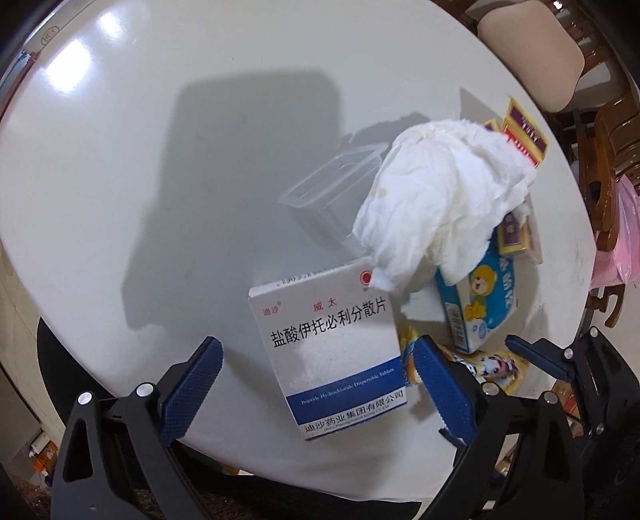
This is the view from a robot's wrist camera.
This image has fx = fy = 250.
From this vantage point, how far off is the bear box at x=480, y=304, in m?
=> 0.118m or so.
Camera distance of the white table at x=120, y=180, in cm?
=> Maybe 9.6cm.
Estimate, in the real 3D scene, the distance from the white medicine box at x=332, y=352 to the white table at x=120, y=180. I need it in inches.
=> About 5.6in, straight-line.
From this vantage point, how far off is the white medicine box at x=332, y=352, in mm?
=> Roughly 105mm.
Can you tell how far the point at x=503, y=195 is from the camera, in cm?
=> Looks like 8.9cm.
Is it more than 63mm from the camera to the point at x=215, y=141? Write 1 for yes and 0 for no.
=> 1
